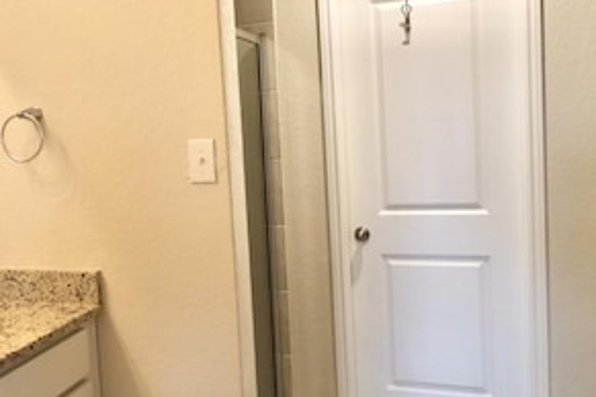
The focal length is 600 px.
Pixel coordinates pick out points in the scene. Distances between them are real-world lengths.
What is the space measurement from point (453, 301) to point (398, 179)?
553 mm

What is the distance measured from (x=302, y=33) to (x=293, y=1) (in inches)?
5.4

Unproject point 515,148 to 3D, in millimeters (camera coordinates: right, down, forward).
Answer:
(808, -196, 2419)

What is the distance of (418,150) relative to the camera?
2.51 meters

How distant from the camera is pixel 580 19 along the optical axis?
7.35 ft

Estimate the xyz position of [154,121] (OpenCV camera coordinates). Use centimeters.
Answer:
(-41, -22, 163)

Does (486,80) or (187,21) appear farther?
(486,80)

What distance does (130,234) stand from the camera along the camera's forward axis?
1691mm

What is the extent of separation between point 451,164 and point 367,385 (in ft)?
3.35

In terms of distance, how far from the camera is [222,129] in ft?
5.22

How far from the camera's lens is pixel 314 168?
2521 mm

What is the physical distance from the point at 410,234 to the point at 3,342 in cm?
167

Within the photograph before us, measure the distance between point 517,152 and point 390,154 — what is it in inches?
18.4

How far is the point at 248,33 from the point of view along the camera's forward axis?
237cm

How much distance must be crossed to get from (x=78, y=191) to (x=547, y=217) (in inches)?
66.6

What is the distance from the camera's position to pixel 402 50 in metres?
2.47

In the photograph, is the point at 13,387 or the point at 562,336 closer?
the point at 13,387

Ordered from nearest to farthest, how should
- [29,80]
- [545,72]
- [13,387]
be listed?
[13,387]
[29,80]
[545,72]

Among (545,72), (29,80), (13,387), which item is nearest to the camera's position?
(13,387)

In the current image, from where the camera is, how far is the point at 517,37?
2.37m

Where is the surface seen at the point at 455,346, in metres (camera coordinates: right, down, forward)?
(0.63, 0.61, 2.61)

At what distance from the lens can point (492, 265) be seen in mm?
2526

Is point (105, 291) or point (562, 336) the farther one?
point (562, 336)
